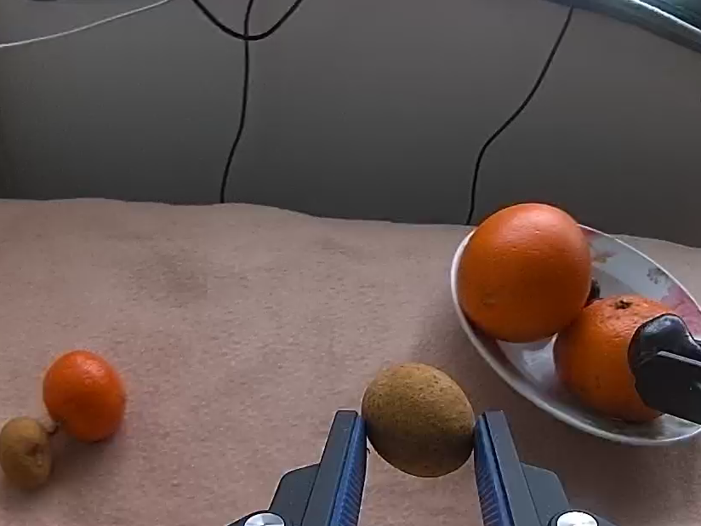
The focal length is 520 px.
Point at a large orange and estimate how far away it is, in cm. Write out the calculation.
Location: (527, 261)
Edges: (523, 203), (523, 342)
Size in pixels = 342 − 203 = 139 px
True size ≈ 6.6 cm
Distance = focal length × true size ÷ size in pixels = 520 × 6.6 ÷ 139 = 24.7 cm
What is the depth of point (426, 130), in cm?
47.0
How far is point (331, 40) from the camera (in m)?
0.391
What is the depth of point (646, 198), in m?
0.602
